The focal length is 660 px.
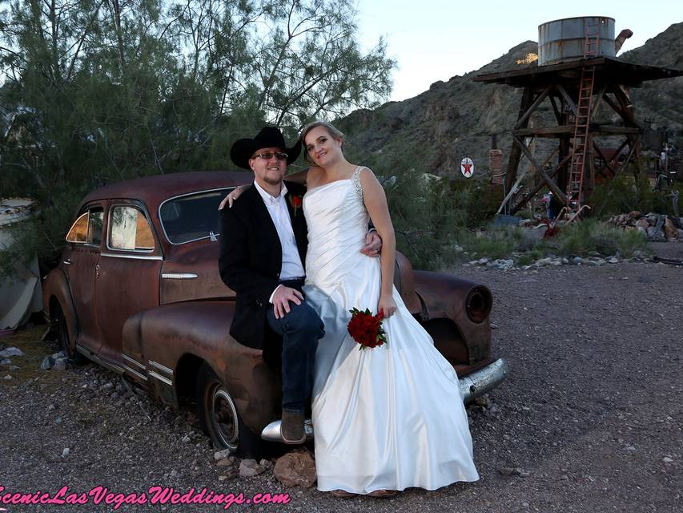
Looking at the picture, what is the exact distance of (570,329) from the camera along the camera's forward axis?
23.1 feet

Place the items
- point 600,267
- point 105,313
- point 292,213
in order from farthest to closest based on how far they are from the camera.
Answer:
point 600,267 → point 105,313 → point 292,213

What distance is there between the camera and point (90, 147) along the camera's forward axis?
7644mm

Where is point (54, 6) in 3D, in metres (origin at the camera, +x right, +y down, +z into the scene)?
(-3.87, -3.38, 8.98)

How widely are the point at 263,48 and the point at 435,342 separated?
5.60 meters

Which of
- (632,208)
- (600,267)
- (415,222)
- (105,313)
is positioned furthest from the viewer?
(632,208)

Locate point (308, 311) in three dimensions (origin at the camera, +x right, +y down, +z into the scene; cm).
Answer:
(-16, 28, 333)

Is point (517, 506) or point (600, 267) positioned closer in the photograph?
point (517, 506)

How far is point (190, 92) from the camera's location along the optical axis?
782 centimetres

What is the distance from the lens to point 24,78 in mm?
8041

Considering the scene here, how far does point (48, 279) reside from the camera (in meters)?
6.41

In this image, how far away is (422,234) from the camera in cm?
785

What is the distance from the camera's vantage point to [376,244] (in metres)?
3.62

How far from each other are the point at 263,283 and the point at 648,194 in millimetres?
15877

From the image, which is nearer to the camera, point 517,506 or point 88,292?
point 517,506

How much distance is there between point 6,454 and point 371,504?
2422mm

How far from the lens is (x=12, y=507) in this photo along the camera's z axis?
3467 millimetres

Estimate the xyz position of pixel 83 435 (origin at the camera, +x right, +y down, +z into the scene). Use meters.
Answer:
(-1.72, 1.20, 4.45)

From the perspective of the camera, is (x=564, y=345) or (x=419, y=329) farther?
(x=564, y=345)

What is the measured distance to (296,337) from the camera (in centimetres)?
328

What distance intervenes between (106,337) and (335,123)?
4468 mm

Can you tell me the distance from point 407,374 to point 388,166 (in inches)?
188

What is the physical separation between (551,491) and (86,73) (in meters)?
7.30
